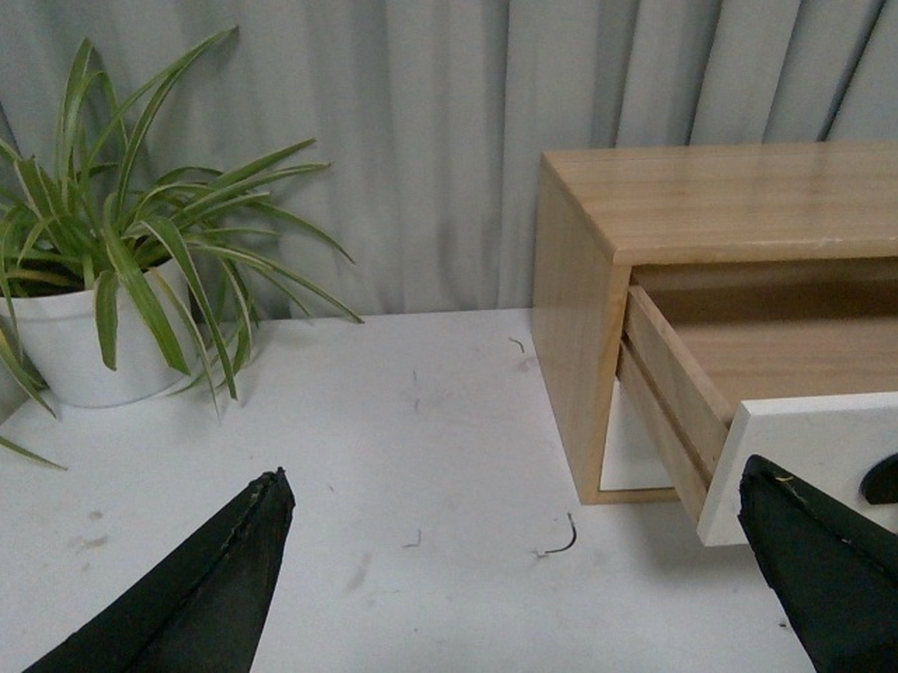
axial distance tip to the drawer at (x=828, y=426) (inches) ... 3.6
lateral correction for the drawer at (x=828, y=426) ... right
